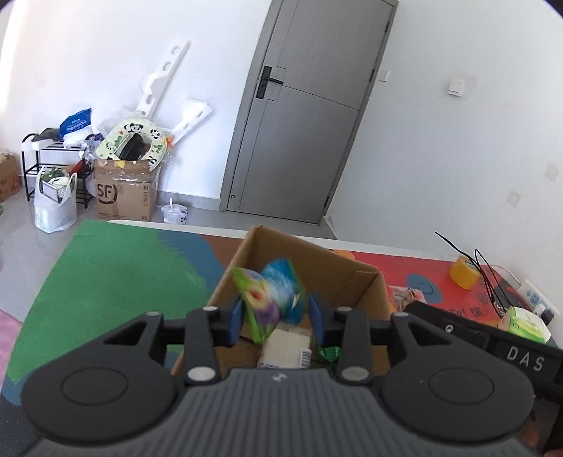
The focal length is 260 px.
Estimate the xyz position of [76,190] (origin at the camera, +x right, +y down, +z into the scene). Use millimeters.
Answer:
(-1391, -316, 1395)

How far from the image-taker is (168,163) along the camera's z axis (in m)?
1.70

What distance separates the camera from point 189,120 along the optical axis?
146.5 centimetres

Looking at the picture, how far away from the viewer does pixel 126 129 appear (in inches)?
46.38

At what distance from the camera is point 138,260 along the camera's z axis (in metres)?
0.33

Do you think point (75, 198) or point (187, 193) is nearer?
point (75, 198)

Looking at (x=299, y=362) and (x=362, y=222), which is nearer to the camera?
(x=299, y=362)

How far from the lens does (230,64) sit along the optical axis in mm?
1410

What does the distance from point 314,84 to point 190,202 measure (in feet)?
4.12

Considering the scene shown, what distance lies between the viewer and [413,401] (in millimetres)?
46

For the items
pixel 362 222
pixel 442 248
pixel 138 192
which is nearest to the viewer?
pixel 442 248

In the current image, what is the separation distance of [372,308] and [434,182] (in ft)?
3.66

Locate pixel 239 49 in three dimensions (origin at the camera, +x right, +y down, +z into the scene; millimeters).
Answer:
(-249, -1198, 1364)

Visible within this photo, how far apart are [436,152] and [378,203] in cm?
51.8

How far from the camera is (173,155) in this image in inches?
65.92

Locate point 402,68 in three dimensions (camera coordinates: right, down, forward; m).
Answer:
(0.803, -1.085, 1.307)

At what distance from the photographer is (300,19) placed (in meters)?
1.30

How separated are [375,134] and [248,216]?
1.13 metres

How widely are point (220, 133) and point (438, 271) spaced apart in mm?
1571

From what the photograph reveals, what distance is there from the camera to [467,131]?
0.89m

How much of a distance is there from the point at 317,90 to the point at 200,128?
0.85 meters

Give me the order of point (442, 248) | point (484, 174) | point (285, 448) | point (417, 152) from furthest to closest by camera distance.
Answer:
point (417, 152), point (442, 248), point (484, 174), point (285, 448)

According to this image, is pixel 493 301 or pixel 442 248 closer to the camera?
pixel 493 301
